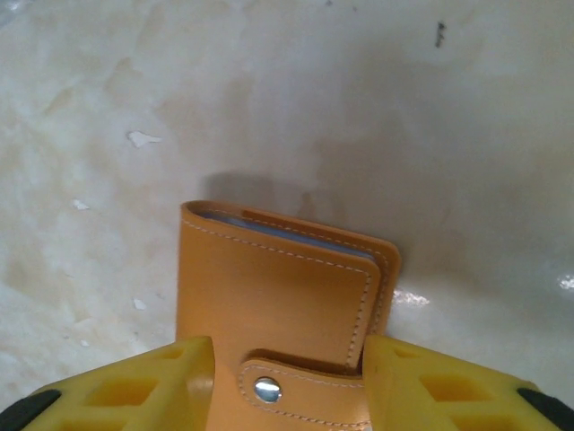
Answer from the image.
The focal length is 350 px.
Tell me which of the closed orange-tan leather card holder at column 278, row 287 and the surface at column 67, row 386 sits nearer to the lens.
The surface at column 67, row 386 is nearer.
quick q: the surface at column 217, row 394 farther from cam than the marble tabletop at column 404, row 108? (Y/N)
Y
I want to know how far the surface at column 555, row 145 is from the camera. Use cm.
I'd estimate 9.1 cm.
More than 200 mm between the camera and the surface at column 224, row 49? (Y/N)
N
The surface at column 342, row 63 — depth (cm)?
It's roughly 10.6 cm from the lens.
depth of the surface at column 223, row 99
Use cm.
The depth is 12.4 cm.
